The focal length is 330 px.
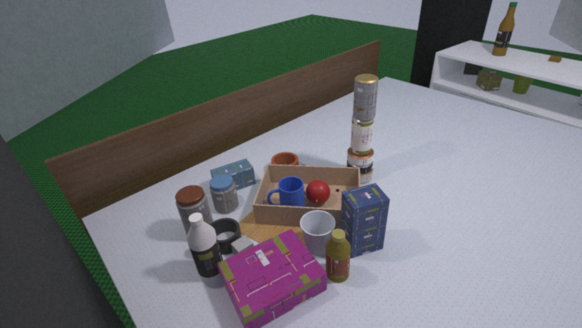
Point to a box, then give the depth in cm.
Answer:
[364,218], 78.0 cm

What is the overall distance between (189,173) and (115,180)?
0.247 metres

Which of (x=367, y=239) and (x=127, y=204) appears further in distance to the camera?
(x=127, y=204)

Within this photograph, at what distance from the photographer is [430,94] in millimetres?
1639

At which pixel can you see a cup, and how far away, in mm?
(317, 226), 894 mm

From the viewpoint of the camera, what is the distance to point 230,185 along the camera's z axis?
97.6 centimetres

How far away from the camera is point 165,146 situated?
121.0 centimetres

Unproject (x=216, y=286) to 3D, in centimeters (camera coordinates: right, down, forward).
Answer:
(-18.2, 29.8, 80.7)

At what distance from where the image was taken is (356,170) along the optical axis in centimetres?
104.3

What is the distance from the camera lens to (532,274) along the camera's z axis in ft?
2.550

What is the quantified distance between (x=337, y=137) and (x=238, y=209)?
1.765ft

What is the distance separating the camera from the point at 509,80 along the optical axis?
5.658ft

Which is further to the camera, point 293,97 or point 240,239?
point 293,97

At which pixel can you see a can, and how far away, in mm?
(361, 136), 1003 mm

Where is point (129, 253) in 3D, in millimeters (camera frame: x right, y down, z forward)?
(-446, 247, 910)

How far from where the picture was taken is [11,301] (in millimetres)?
304

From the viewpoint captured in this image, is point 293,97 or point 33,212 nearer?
point 33,212

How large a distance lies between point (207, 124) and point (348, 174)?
59.3 centimetres

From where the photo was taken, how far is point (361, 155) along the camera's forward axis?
3.415 feet

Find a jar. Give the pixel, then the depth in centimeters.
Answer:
[223,193], 96.8 centimeters

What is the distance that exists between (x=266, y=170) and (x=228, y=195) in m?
0.155
